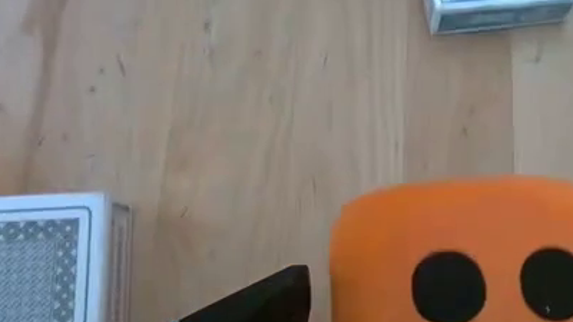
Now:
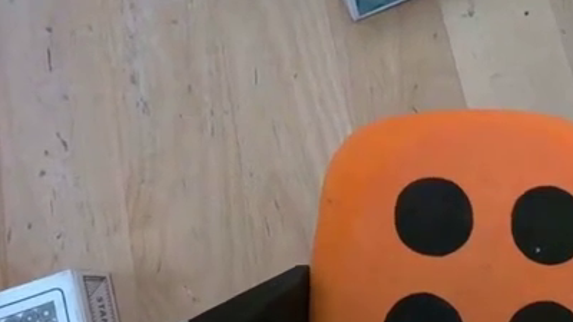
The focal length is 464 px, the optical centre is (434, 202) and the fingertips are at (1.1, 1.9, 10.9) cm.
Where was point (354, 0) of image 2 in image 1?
[439, 17]
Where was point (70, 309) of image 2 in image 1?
[94, 232]
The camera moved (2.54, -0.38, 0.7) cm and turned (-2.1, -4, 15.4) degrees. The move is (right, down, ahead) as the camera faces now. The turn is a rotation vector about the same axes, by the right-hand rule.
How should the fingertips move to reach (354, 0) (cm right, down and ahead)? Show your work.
In image 1: (439, 17)
Lens distortion: small
Without the rotation = (439, 17) rotated by (2.1, 4, -15.4) degrees = (419, -2)
Disparity in x = 419 − 354 = 65 px
Pixels from centre = 419 − 434 = -15 px
Depth = (focal length × move right − pixels from centre × move ahead) ÷ disparity = (464 × 2.54 − (-15) × 0.7) ÷ 65 = (1178.56 − (-10.5)) ÷ 65 = 1189.06 ÷ 65 = 18.3 cm
Right of the camera = (x − centre x) × depth ÷ focal length = (354 − 434) × 18.3 ÷ 464 = -3.2 cm
Down from the camera = (y − centre y) × depth ÷ focal length = (0 − 202) × 18.3 ÷ 464 = -8.0 cm
From the fingertips = (right, down, depth) − fingertips = (-3.2, -8.0, 18.3) − (1.1, 1.9, 10.9) = (-4.3, -9.9, 7.4) cm
Is that point where the fingertips would close? no
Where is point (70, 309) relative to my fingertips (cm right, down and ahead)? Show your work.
In image 1: (94, 232)
Lens distortion: small
Without the rotation = (94, 232) rotated by (2.1, 4, -15.4) degrees = (159, 295)
Disparity in x = 159 − 70 = 89 px
Pixels from centre = 159 − 434 = -275 px
Depth = (focal length × move right − pixels from centre × move ahead) ÷ disparity = (464 × 2.54 − (-275) × 0.7) ÷ 89 = (1178.56 − (-192.5)) ÷ 89 = 1371.06 ÷ 89 = 15.4 cm
Right of the camera ≈ -12.3 cm
Down from the camera ≈ 3.6 cm
From the fingertips = (right, down, depth) − fingertips = (-12.3, 3.6, 15.4) − (1.1, 1.9, 10.9) = (-13.4, 1.7, 4.5) cm
Is that point where the fingertips would close? no
